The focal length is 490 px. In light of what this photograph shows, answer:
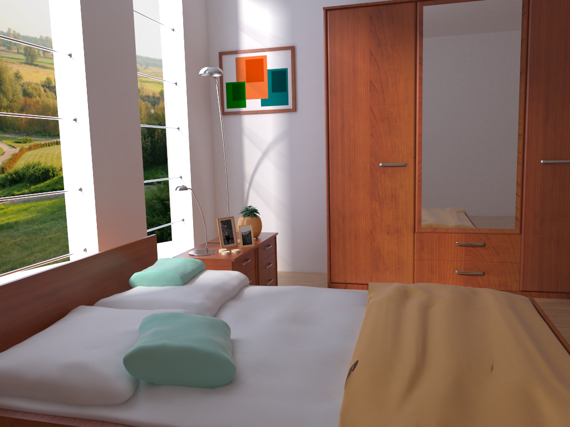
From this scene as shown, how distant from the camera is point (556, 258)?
323cm

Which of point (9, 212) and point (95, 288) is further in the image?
point (9, 212)

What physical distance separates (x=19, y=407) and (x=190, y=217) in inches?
97.6

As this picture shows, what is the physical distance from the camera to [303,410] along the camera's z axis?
1331 mm

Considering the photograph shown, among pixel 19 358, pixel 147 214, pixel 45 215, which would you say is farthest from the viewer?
pixel 147 214

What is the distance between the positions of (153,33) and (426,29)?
11.6 feet

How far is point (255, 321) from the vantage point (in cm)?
209

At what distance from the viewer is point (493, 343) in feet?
5.69

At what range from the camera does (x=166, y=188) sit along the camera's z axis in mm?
5921

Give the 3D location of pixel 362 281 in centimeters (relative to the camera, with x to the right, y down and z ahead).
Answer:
(56, 49, 358)

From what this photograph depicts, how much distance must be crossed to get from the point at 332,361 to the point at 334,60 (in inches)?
92.9

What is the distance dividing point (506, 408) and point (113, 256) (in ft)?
6.03

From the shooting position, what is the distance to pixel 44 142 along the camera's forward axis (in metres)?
4.74

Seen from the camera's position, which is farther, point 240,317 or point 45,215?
point 45,215

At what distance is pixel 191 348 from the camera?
4.87 feet

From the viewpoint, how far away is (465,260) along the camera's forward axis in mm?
3381

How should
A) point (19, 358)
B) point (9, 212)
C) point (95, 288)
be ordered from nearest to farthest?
1. point (19, 358)
2. point (95, 288)
3. point (9, 212)

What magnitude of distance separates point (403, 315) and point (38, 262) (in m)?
3.95

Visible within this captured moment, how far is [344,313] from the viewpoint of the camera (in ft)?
6.86

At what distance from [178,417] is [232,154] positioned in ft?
10.0

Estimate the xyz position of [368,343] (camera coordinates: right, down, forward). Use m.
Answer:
(0.29, 0.45, 1.72)

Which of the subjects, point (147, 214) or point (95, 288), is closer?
point (95, 288)

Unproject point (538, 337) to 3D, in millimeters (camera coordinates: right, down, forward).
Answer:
(923, 453, 1797)
